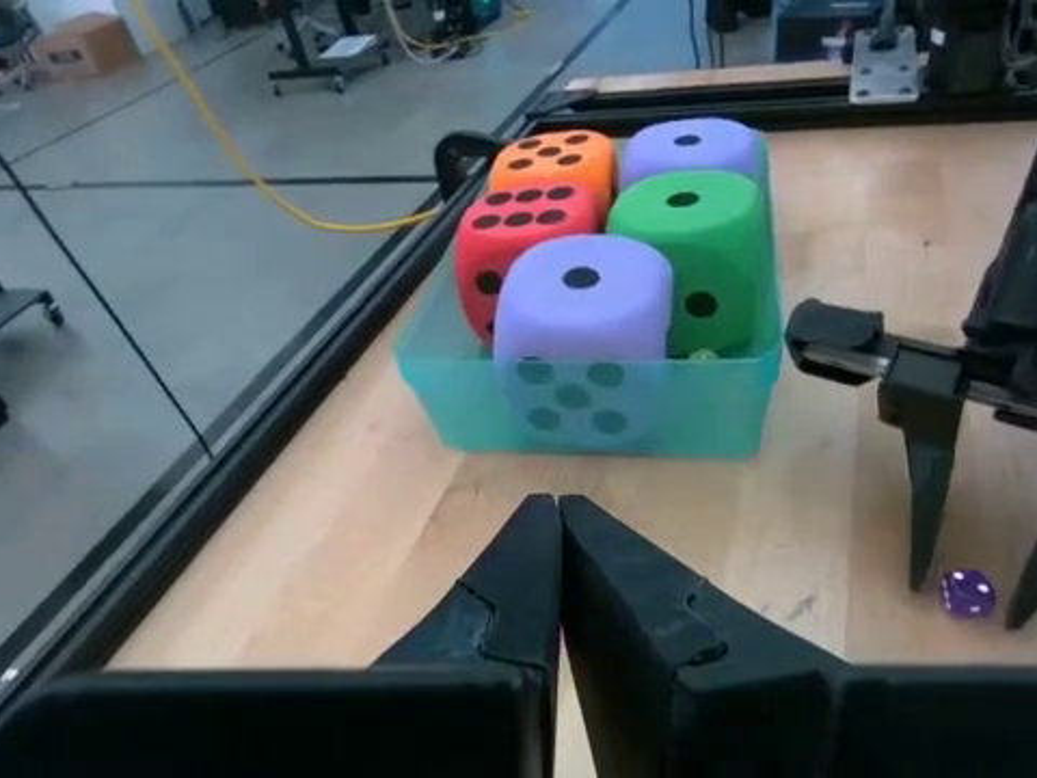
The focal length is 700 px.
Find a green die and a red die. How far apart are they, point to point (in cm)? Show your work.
Green die: at (692, 212), depth: about 35.6 cm
Red die: at (519, 217), depth: about 39.1 cm
Gap in the image plane: about 8.7 cm
Depth gap = 39.1 - 35.6 = 3.5 cm
Straight-line distance = sqrt(gap in the image plane^2 + depth gap^2) = sqrt(8.7^2 + 3.5^2) = 9.4 cm
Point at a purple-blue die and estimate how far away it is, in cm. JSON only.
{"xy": [966, 586], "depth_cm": 25.3}
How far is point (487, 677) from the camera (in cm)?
3.6
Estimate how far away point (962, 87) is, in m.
0.548
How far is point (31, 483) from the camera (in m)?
1.799
